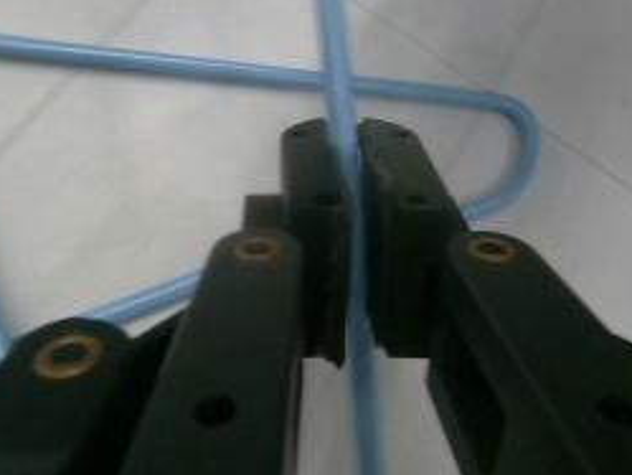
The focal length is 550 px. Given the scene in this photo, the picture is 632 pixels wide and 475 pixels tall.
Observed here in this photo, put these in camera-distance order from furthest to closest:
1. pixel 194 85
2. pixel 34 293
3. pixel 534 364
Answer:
pixel 194 85, pixel 34 293, pixel 534 364

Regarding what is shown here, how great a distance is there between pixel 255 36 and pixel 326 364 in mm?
87

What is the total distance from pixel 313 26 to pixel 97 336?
0.12 m

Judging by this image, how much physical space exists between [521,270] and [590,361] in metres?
0.02

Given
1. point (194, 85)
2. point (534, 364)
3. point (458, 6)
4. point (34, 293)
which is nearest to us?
point (534, 364)

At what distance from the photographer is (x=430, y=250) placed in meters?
0.08

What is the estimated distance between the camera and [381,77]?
15.1 centimetres

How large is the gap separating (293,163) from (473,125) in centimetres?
7.7

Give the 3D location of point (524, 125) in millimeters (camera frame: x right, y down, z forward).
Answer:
(59, -32, 156)

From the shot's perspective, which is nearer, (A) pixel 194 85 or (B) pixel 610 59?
(A) pixel 194 85

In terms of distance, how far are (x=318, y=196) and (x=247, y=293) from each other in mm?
25

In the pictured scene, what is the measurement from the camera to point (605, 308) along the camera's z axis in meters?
0.15

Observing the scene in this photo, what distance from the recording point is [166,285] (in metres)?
0.12

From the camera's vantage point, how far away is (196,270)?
4.98 inches

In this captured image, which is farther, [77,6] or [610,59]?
[610,59]

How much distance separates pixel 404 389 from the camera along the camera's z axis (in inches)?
5.13

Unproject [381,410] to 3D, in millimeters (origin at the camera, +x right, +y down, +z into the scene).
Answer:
(15, 39, 128)

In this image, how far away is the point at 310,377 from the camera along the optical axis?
0.414ft

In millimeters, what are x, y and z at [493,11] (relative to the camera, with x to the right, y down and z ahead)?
(54, -69, 166)

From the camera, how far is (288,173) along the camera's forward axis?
0.302 feet

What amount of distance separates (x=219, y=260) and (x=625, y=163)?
139 mm

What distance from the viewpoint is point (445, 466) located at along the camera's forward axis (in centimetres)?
12.8
